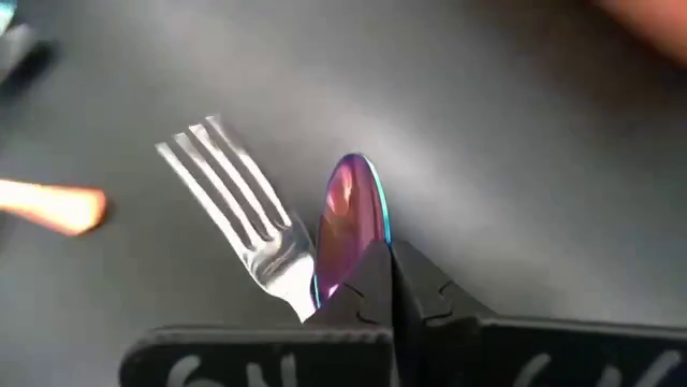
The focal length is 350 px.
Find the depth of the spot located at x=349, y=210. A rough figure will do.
About 0.13 meters
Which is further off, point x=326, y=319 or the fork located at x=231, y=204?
The fork located at x=231, y=204
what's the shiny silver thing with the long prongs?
a fork
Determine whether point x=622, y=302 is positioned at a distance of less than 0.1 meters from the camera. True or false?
False
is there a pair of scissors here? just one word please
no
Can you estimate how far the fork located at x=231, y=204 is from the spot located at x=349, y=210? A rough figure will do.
About 0.06 meters
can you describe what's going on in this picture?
a black gripper is reaching over a dark grey surface, right by a shiny purple piece with a rounded end and a silver fork. an orange or copper-coloured handle-like thing pokes in from the left, and there are blurry bits of other things in the top corners.
